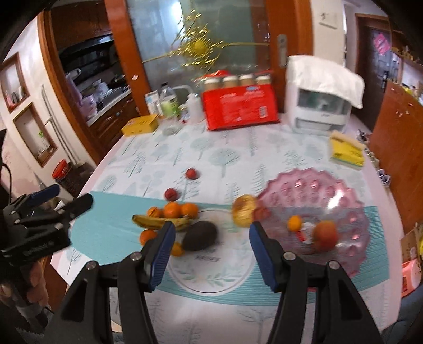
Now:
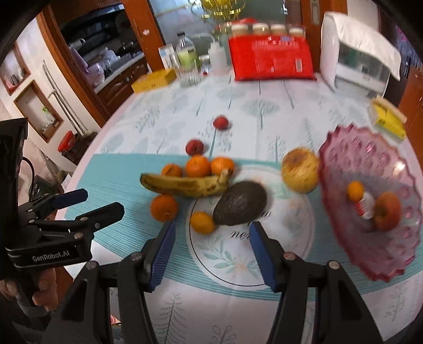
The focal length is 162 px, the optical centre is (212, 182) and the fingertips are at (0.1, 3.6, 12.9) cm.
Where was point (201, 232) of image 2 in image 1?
[174, 254]
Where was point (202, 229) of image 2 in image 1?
[175, 252]
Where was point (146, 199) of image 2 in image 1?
[136, 232]
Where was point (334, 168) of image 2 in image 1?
[275, 207]
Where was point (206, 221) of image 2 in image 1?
[177, 247]
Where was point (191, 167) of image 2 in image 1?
[167, 210]
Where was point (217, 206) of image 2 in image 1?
[184, 238]
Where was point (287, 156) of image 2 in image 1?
[234, 202]
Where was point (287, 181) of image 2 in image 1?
[235, 220]
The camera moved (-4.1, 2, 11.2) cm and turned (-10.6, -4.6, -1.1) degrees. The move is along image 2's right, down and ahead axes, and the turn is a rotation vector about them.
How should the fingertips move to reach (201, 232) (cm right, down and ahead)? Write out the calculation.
Same point in image 1: (174, 254)
Lens distortion: too large to triangulate
Depth by eye ~ 22.3 cm
Right of the camera ~ -1.5 cm
Down from the camera ~ 7.1 cm
Offset = (right, down, depth) - fingertips = (-1.5, 7.1, 22.3) - (0.1, 3.6, 12.9) = (-1.6, 3.5, 9.4) cm
Between the fingers? no
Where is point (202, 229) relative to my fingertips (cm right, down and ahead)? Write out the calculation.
Same point in image 1: (175, 252)
Lens distortion: too large to triangulate
Depth by eye ~ 22.1 cm
Right of the camera ~ -1.3 cm
Down from the camera ~ 6.7 cm
Offset = (right, down, depth) - fingertips = (-1.3, 6.7, 22.1) - (0.1, 3.6, 12.9) = (-1.4, 3.1, 9.2) cm
Between the fingers? no
